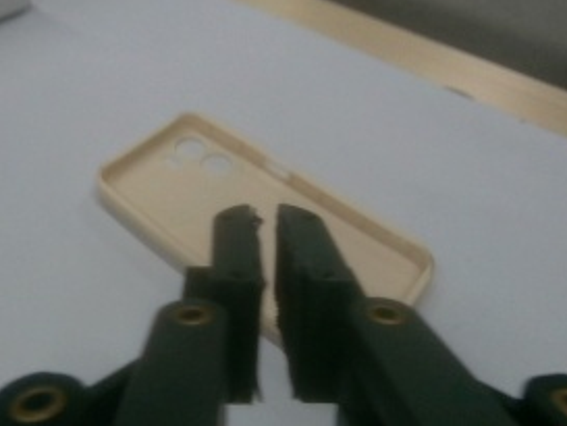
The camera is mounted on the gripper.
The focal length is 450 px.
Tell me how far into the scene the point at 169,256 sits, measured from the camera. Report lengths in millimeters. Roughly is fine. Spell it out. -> Two hundred sixteen millimetres.
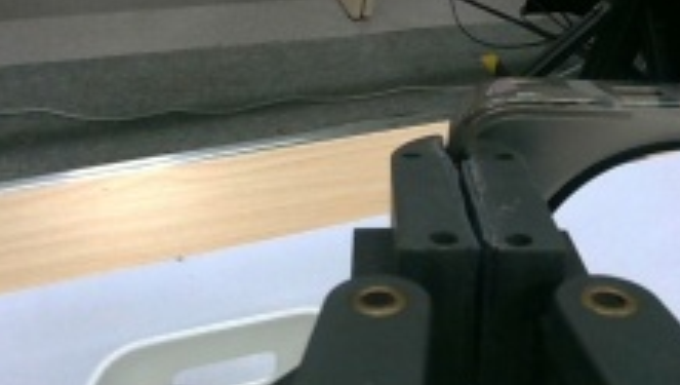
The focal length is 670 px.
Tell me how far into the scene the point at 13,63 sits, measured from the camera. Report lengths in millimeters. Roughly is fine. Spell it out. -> One thousand five hundred eighty-seven millimetres.
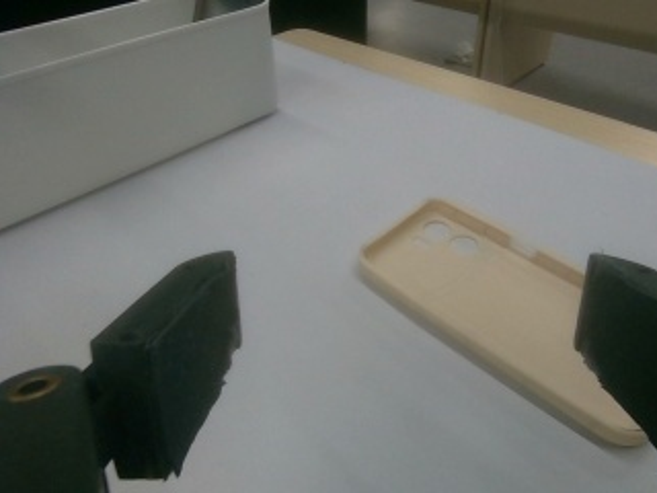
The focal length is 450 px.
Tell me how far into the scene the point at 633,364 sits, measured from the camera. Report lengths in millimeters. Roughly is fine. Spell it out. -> Seventy-five millimetres.
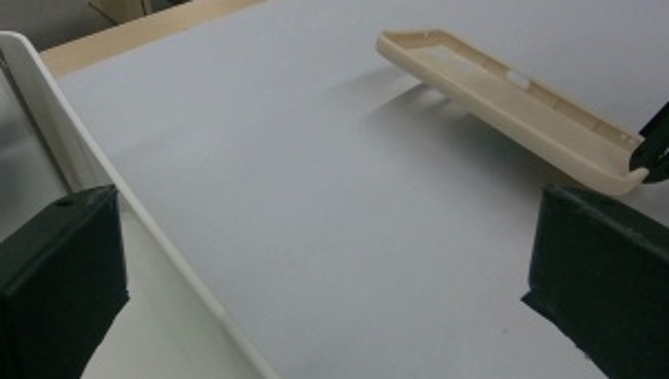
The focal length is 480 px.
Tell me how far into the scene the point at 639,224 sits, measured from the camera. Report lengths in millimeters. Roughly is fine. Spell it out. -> Eighty-two millimetres.
